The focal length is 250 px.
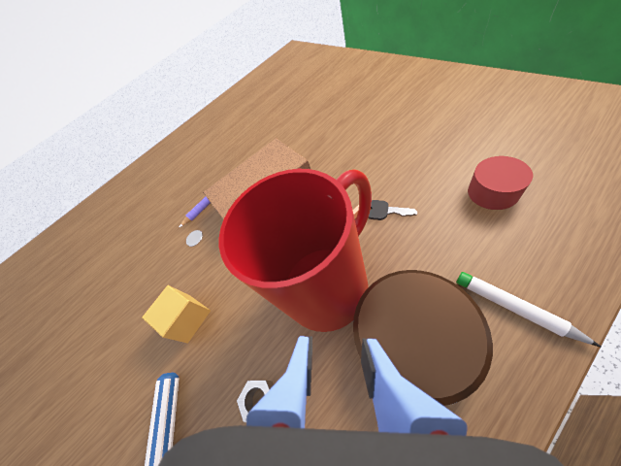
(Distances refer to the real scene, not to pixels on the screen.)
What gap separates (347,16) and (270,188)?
0.656 meters

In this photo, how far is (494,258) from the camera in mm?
207

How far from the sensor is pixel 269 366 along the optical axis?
210mm

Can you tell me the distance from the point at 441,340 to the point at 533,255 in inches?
4.54

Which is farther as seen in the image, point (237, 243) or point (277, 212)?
point (277, 212)

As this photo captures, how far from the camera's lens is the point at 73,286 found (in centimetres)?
32.2

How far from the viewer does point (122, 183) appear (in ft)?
1.377

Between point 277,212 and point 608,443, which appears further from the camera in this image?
point 608,443

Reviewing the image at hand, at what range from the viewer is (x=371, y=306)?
18.0 cm

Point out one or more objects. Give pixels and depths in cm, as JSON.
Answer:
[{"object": "can", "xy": [427, 332], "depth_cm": 16.2}, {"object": "pen", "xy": [523, 309], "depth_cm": 17.6}, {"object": "key", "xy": [384, 210], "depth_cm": 25.5}, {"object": "mug", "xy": [297, 241], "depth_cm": 22.7}, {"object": "nut", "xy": [249, 394], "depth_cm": 19.6}, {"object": "screwdriver", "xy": [162, 418], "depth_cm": 19.5}]

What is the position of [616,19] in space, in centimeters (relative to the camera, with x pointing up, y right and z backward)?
(28.6, 41.1, -33.9)

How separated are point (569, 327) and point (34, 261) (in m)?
0.611

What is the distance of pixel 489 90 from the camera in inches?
12.11

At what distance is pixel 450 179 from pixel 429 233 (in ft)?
0.226

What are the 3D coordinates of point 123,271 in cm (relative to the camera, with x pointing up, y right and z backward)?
(-4.7, -23.1, -31.2)

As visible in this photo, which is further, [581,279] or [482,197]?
[482,197]

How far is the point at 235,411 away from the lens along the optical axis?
0.200m

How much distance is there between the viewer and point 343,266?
13.5 cm
